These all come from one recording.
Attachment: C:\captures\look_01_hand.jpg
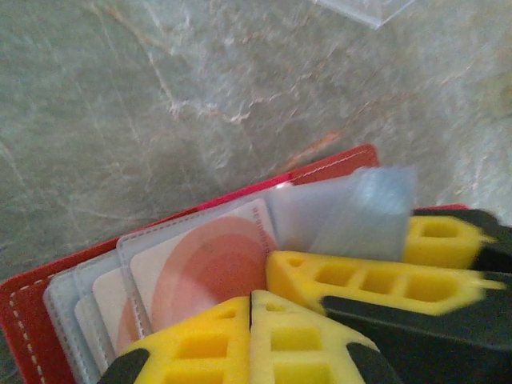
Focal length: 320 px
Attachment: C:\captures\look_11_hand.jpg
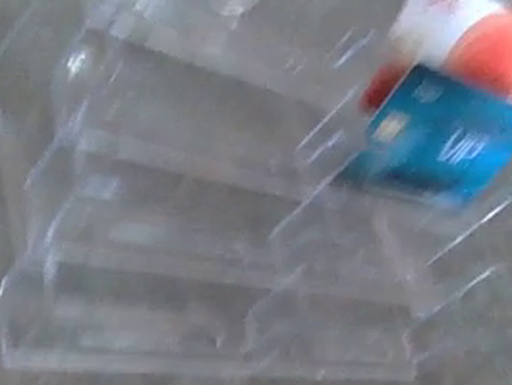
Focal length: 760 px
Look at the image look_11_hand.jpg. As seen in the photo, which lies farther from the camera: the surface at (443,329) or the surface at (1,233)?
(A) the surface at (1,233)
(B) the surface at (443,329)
B
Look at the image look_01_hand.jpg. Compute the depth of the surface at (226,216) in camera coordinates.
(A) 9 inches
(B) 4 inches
B
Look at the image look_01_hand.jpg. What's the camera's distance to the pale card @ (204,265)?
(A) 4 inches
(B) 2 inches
A
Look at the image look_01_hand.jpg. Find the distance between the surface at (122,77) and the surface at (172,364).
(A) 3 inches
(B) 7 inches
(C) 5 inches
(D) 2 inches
A
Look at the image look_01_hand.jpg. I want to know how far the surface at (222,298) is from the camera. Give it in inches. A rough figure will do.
4 inches
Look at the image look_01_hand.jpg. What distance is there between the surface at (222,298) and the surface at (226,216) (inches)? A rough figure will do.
1 inch
